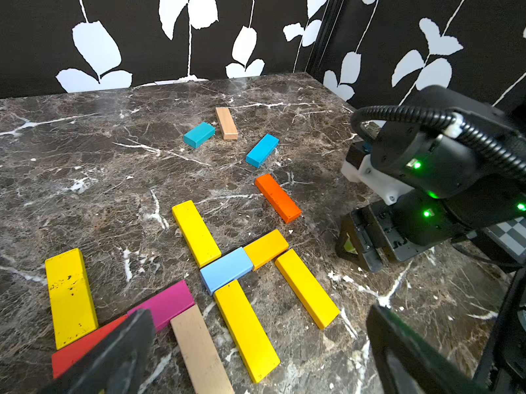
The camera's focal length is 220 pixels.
Determine whether the amber bar at (266, 248) is within 20 inches of the end-effector fingertips. -> Yes.
Alignment to the tan bar at (201, 351), two components please: lateral and vertical. -> Left by 2.1 inches / down by 5.5 inches.
Where does the pink bar at (165, 304) sit, left or right, with respect to the gripper? -> Left.
How far ahead of the fingertips is the tan bar at (201, 351), measured along the gripper's pointing direction? -> 2.5 inches.
Give the lateral move that would center the gripper on the yellow bar at (70, 296). -> Left by 7.3 inches.
Looking at the gripper, is the light blue bar at (227, 269) off to its left or its right? -> Left.
